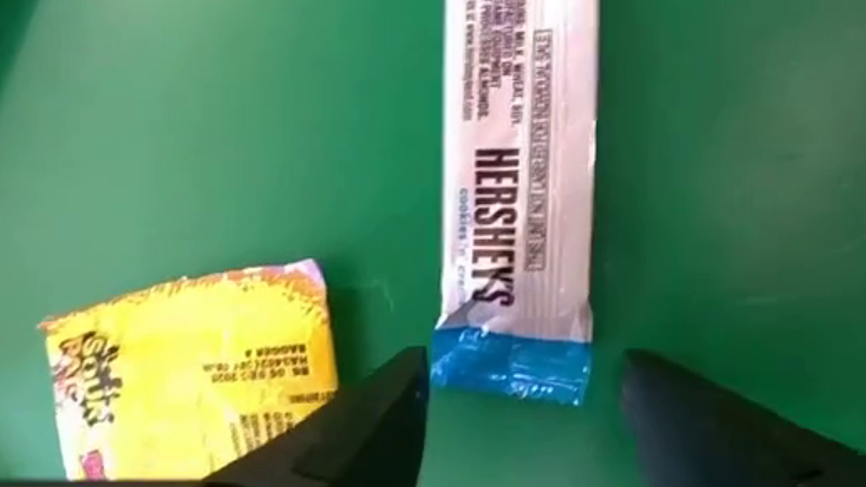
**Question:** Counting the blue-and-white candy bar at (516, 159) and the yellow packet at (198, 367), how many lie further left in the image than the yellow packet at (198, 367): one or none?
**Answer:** none

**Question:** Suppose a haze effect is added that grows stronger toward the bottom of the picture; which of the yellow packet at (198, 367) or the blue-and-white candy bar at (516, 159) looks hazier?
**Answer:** the yellow packet

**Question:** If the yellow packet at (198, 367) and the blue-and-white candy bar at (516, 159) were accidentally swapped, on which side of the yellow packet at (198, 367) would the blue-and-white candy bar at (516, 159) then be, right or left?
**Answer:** left

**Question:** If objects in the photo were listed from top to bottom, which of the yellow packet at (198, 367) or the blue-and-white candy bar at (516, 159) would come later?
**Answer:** the yellow packet

